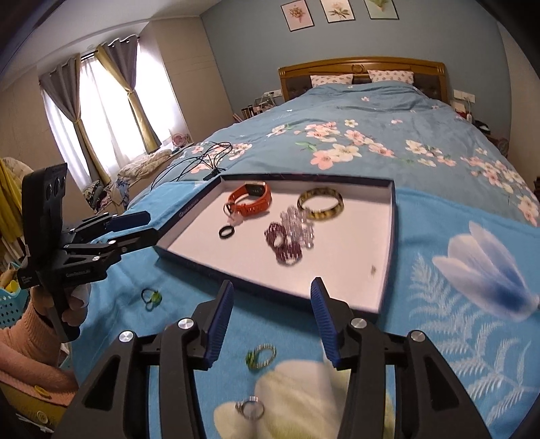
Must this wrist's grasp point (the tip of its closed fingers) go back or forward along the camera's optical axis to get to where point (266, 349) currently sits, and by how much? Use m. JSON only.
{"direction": "forward", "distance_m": 0.021}

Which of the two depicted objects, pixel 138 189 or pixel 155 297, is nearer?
pixel 155 297

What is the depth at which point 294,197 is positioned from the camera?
0.983 feet

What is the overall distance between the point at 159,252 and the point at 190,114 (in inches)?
99.28

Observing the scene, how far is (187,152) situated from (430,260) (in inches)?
48.78

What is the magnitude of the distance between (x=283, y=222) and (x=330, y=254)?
0.235ft

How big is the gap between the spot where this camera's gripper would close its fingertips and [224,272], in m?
0.069

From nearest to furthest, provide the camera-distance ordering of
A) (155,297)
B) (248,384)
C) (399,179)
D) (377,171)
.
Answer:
(248,384) → (155,297) → (399,179) → (377,171)

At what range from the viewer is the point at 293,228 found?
235 mm

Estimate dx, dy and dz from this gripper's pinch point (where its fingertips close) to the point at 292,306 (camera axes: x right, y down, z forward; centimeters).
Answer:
(1.7, 2.4, 3.7)

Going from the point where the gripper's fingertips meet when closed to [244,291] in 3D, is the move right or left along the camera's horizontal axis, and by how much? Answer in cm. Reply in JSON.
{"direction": "left", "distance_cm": 2.7}

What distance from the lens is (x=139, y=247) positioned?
6.52 inches

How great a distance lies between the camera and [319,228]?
238 mm

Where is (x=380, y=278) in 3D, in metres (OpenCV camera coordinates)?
(0.100, 0.041, 0.169)

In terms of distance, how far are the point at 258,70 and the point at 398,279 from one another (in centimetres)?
275.9

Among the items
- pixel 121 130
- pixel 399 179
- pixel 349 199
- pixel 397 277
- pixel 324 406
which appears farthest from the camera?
pixel 121 130

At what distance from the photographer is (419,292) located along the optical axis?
0.474ft

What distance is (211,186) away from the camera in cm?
35.7

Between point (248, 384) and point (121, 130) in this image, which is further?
point (121, 130)

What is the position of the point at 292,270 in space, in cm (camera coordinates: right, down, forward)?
(2.1, 3.7, 20.4)

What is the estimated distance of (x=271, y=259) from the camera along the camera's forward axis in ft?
0.730

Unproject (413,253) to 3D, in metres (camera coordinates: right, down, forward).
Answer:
(0.146, 0.020, 0.175)

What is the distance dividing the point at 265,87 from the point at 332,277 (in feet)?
8.839

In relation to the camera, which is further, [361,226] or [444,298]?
[361,226]

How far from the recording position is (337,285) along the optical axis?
0.583 ft

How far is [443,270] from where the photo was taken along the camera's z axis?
0.481ft

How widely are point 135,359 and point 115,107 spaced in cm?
279.8
